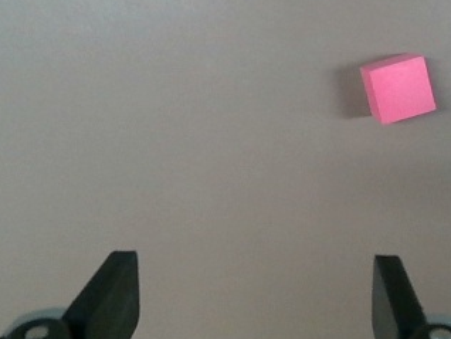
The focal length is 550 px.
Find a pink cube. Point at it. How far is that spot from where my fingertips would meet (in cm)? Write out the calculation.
Where the fingertips would meet: pixel (255, 297), depth ≈ 16.4 cm
Pink cube: pixel (396, 82), depth ≈ 57.5 cm
Ahead = object depth − fingertip depth = 57.5 − 16.4 = 41.1 cm
Right of the fingertips ≈ 12.2 cm
Down from the fingertips ≈ -6.9 cm
Straight-line distance = √(ahead² + right² + down²) = √(41.1² + 12.2² + (-6.9)²) = 43.4 cm
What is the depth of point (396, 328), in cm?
12.3
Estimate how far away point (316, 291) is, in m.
0.662
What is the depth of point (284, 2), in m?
0.622
